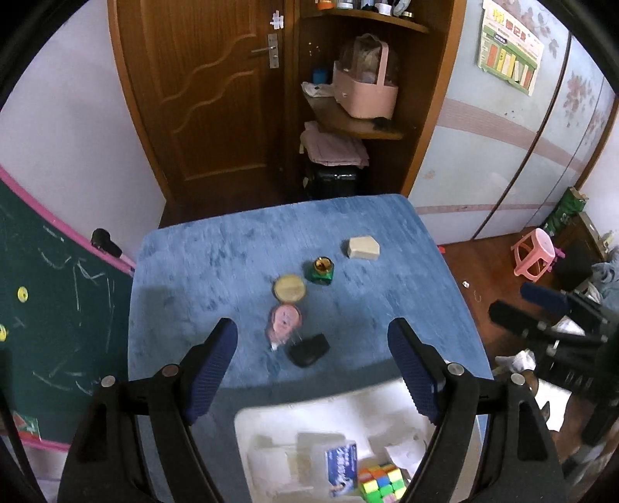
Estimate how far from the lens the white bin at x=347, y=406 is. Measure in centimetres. 30.1 cm
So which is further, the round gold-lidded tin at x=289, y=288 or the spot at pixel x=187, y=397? the round gold-lidded tin at x=289, y=288
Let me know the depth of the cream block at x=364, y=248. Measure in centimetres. 43.1 cm
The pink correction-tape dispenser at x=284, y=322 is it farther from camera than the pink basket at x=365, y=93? no
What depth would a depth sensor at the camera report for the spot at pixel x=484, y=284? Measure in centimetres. 117.2 cm
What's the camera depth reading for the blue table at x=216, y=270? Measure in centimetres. 41.9 cm
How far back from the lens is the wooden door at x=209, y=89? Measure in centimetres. 86.5 cm
